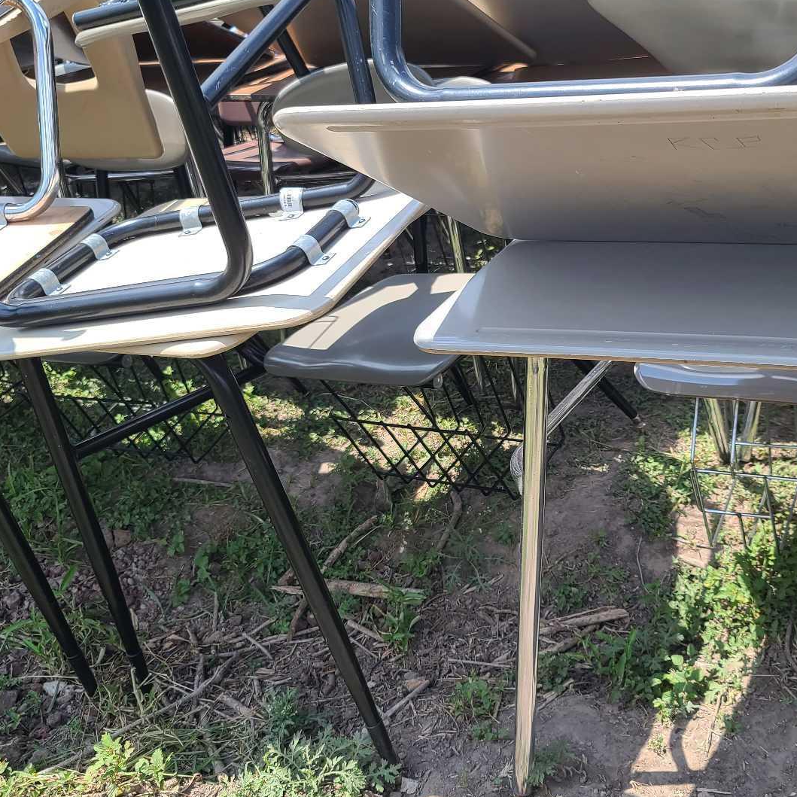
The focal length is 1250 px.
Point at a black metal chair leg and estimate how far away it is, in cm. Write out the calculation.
Pixel: (293, 544)
Edge pixels: (211, 357), (389, 758)
Size in pixels = √((389 - 211)² + (758 - 357)²) = 439 px
Physical size ≈ 53.6 cm
Distance = focal length · physical size / size in pixels = 1250 · 53.6 / 439 = 152.6 cm
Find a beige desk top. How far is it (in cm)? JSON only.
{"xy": [199, 320], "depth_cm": 139.4}
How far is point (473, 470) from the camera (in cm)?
226.9
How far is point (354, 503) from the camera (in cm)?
227.9
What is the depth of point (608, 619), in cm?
192.5
